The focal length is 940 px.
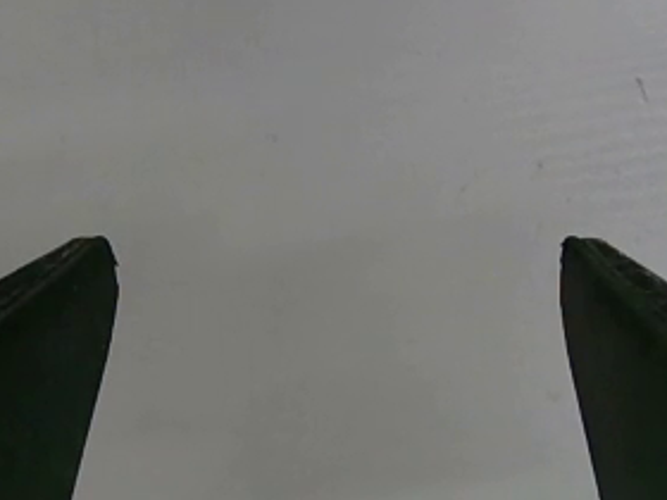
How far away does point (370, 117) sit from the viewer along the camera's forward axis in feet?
0.864

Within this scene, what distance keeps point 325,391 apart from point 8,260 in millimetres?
106

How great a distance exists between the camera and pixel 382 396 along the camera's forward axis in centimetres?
28.5

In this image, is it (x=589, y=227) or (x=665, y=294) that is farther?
(x=589, y=227)

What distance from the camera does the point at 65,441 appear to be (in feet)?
0.431

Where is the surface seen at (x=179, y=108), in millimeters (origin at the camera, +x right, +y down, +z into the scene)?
(-45, -42, 272)

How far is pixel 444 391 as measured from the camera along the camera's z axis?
28.1cm

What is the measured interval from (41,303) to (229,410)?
0.587ft

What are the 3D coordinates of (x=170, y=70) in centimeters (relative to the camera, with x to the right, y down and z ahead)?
(-4.7, -5.2, 26.9)

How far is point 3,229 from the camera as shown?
11.46 inches

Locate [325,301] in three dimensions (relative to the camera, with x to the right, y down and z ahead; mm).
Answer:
(-2, 15, 280)

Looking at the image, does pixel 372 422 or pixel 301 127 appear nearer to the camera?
pixel 301 127

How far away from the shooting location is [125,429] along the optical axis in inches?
11.89

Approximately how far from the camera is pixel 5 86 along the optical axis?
0.279 meters

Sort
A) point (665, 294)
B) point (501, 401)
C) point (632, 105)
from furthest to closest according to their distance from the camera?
1. point (501, 401)
2. point (632, 105)
3. point (665, 294)

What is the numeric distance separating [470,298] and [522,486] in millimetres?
60

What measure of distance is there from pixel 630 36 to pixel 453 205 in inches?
2.65

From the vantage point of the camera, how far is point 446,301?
10.78 inches

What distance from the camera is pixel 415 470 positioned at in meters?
0.289

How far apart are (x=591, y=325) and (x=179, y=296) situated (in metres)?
0.178

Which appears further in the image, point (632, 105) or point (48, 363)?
point (632, 105)

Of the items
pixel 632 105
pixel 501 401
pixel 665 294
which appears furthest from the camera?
pixel 501 401
